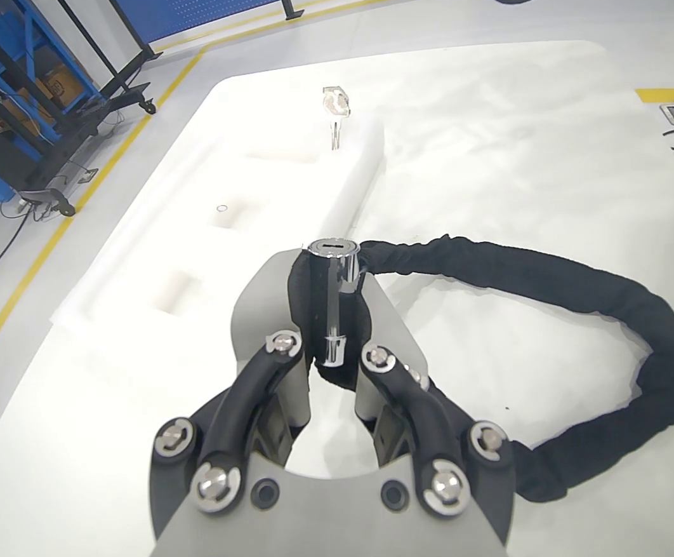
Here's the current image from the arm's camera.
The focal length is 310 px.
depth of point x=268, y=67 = 2018 millimeters.
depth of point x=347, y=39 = 1950 millimeters.
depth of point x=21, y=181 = 1595 millimeters.
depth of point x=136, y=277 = 266 millimeters.
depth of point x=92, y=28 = 2325 millimeters.
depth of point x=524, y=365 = 196 millimeters.
